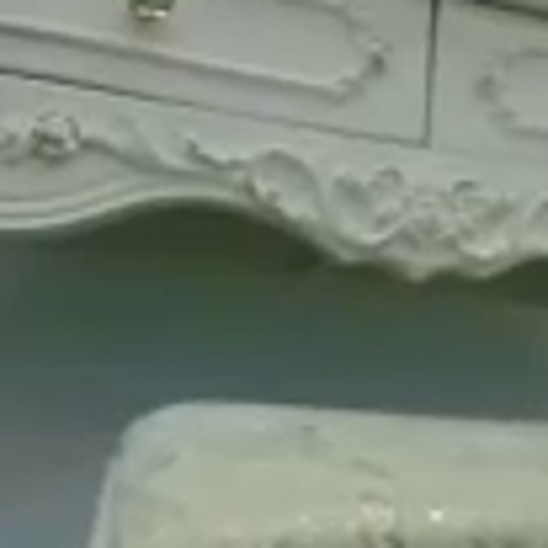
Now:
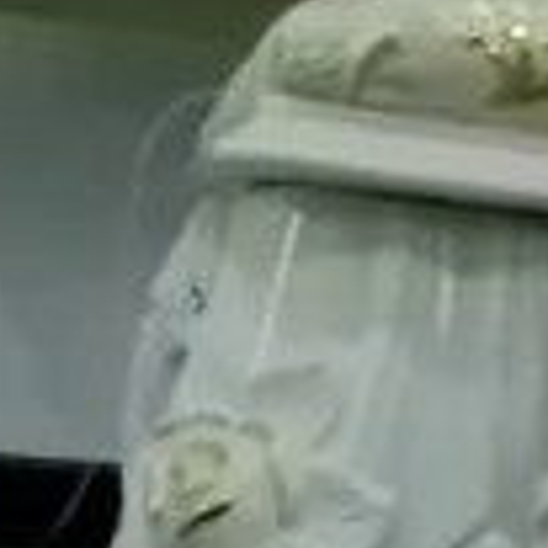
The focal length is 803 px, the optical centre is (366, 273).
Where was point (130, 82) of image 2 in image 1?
[86, 297]
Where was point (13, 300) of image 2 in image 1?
out of view
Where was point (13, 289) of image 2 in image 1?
out of view
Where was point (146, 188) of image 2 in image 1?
[101, 393]
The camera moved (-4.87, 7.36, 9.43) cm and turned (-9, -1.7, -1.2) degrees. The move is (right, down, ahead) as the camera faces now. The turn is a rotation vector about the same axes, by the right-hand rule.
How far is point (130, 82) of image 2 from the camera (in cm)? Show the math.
Same point in image 1: (86, 297)
Lens distortion: too large to triangulate
Depth ≈ 76.6 cm
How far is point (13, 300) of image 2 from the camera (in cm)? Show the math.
Same point in image 1: out of view, so can't triangulate
Depth ≈ 76.1 cm
